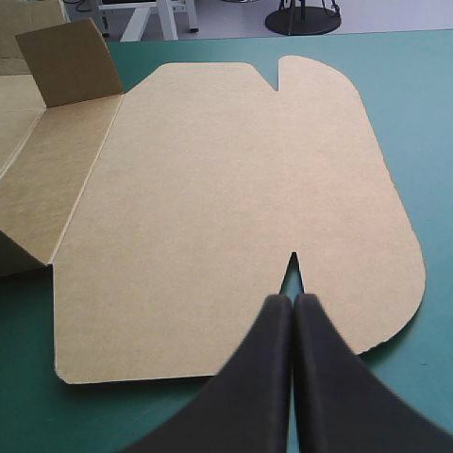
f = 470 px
The box at (x=57, y=161), relative to the gripper: left side or right side? Reply in plain English. Pretty sure it's left.
What's the approach distance from the fingertips to the box at (x=57, y=161)? Reply in plain English. The box at (x=57, y=161): 33.6 centimeters.
